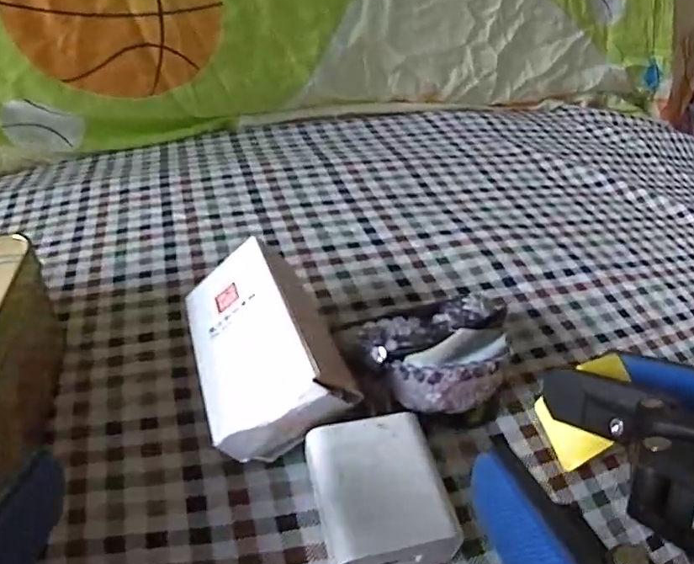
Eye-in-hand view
Pixel column 450, row 143 is at a depth of 397 millimetres.
In this image, the depth of pixel column 228, row 309 is roughly 182 millimetres.
The distance between the lens and pixel column 378, row 23 is 372 millimetres.
Pixel column 416, row 337 and pixel column 450, row 143 sit about 264 millimetres from each other.
